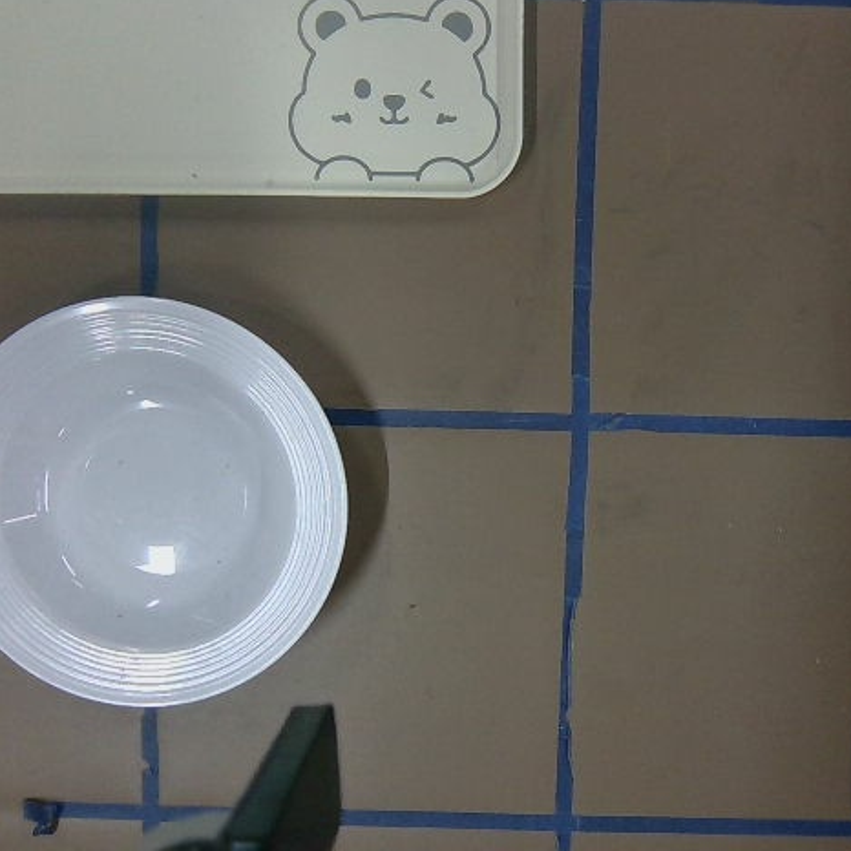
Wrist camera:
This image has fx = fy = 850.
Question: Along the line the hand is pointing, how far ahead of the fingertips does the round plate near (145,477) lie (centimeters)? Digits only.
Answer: 32

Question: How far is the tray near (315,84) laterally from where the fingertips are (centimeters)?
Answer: 13 to the left

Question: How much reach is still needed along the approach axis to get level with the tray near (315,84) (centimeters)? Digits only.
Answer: 33

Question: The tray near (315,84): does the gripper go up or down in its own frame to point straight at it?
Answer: up

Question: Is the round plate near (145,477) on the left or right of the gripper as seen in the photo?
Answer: left

